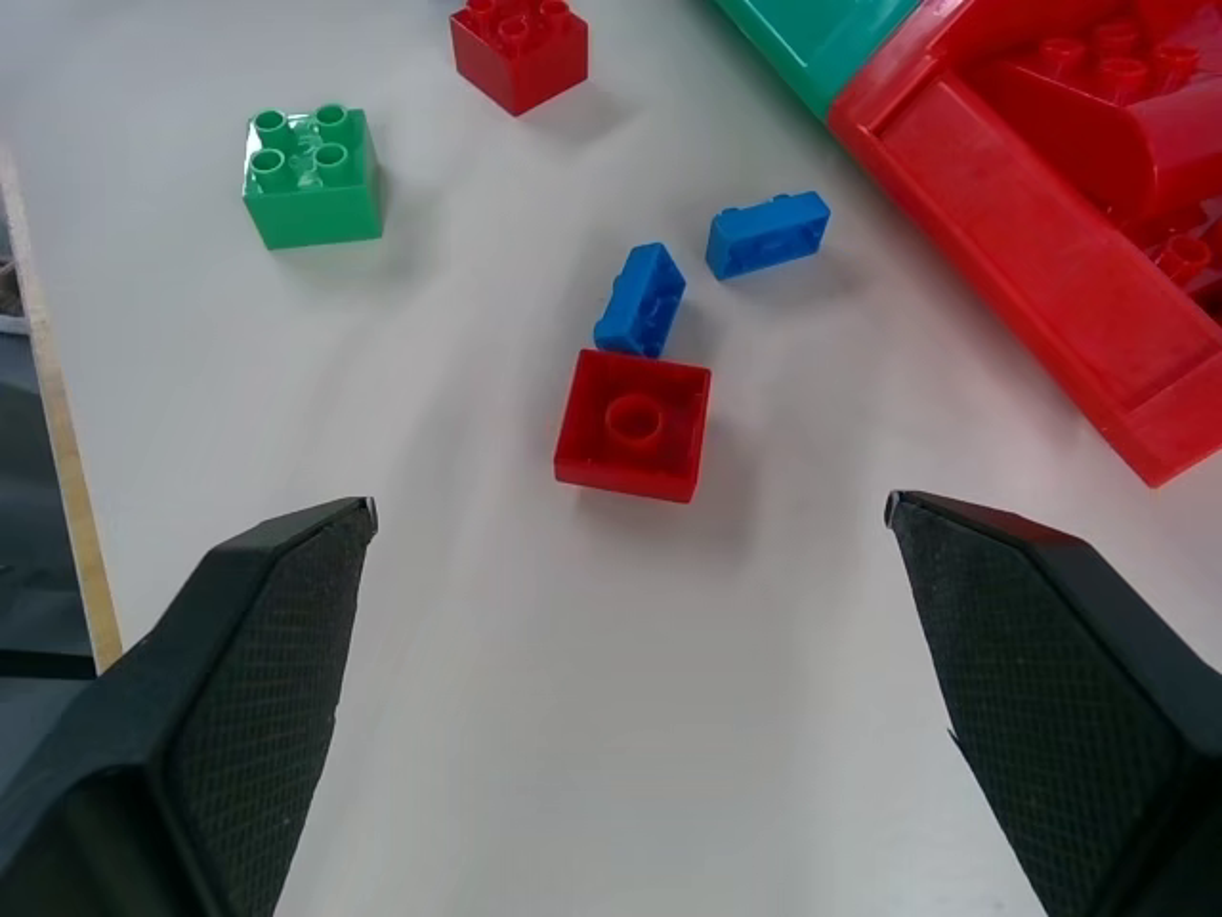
Input: Tell me how far it is between the small blue block at (783, 230) and the red block at (634, 415).
Output: 0.072 meters
Input: Give an estimate of the overall length of the small blue block at (783, 230).
Output: 0.033 meters
Input: How wide must the gripper open to fit around the small blue block at (783, 230)?
Output: 0.018 meters
Input: To pick up the red block at (634, 415), how wide is it across?
Output: 0.031 meters
Input: What distance is the small blue block at (783, 230) from the camera at?
Output: 0.201 meters
